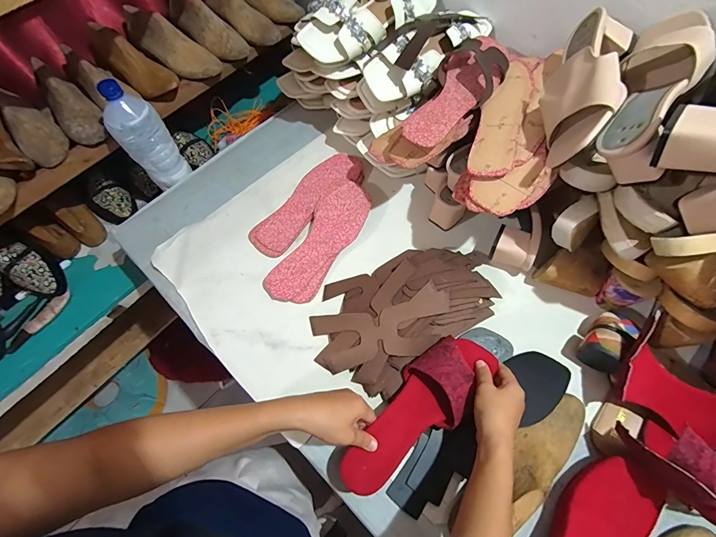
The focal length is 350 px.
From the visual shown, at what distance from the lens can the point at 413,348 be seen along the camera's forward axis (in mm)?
504

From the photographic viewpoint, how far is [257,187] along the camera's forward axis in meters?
0.68

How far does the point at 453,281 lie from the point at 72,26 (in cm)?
97.1

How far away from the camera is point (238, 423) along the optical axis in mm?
361

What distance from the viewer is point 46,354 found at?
712 mm

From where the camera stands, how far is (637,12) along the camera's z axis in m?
0.47

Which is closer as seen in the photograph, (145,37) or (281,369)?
(281,369)

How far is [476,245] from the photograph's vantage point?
2.049 feet

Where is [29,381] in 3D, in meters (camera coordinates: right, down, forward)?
(-0.655, 0.225, 0.702)

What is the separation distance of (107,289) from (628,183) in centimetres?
94.3

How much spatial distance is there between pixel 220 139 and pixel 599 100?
33.08 inches

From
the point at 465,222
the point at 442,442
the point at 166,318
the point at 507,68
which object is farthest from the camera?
the point at 166,318

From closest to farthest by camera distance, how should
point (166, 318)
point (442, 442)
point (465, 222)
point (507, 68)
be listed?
point (442, 442) → point (507, 68) → point (465, 222) → point (166, 318)

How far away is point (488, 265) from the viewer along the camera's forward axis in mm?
584

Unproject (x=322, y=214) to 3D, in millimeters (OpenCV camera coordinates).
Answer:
(-62, -95, 618)

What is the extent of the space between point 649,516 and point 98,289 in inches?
39.31

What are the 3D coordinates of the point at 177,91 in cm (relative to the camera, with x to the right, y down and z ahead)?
(-36.9, -36.3, 71.3)

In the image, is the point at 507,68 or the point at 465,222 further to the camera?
the point at 465,222

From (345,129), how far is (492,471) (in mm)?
590

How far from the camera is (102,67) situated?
0.75 meters

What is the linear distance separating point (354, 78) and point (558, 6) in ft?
1.09

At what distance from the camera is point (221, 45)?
75.2cm

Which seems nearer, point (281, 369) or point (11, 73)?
point (281, 369)
